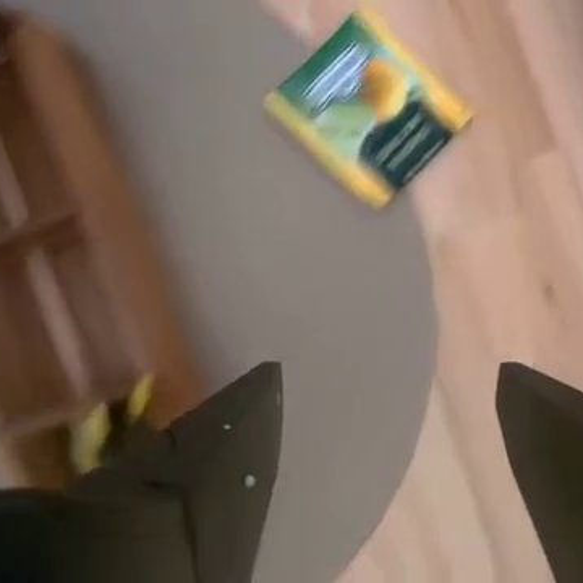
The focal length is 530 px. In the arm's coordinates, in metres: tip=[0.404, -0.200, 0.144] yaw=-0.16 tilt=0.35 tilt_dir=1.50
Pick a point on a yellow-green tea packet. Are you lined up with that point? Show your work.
Yellow-green tea packet: pixel (363, 106)
Where the gripper would land: (381, 327)
Offset right in the image ≈ -0.010 m
Offset up in the image ≈ 0.105 m
Image right, in the arm's axes = (cos(yaw), sin(yaw)) = (cos(-0.16), sin(-0.16)) = (0.987, -0.159)
Image up, in the arm's axes = (-sin(yaw), cos(yaw)) = (0.159, 0.987)
Move = offset right * image right + offset up * image up = -0.010 * (0.987, -0.159) + 0.105 * (0.159, 0.987) = (0.007, 0.105) m
Target = tip + move = (0.404, -0.200) + (0.007, 0.105) = (0.411, -0.095) m
Length of the move = sqrt(0.007^2 + 0.105^2) = 0.105 m
Lined up (within 0.02 m)? 0.105 >= 0.02, so no
